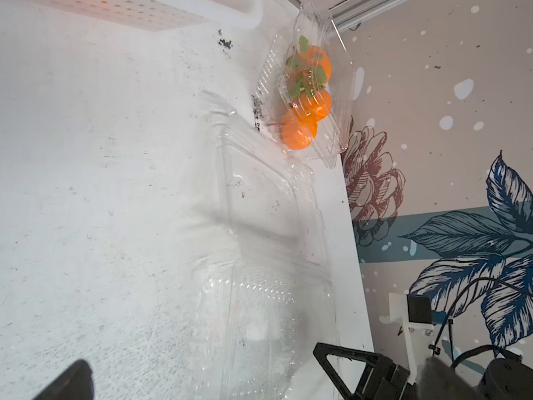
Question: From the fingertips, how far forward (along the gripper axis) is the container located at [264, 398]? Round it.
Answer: About 17 cm.

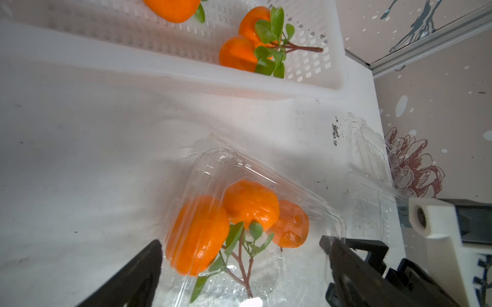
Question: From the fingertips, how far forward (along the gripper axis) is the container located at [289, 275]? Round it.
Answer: About 9 cm.

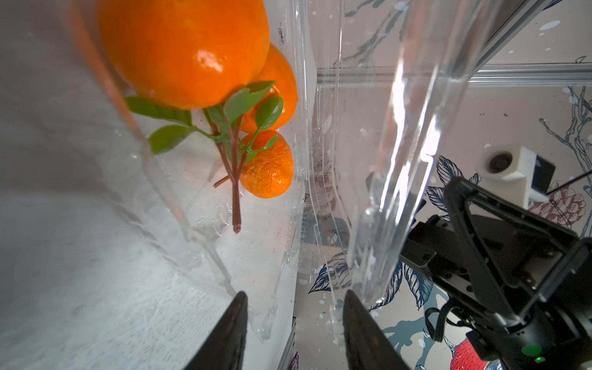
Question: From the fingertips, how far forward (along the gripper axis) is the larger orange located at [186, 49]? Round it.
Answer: About 2 cm.

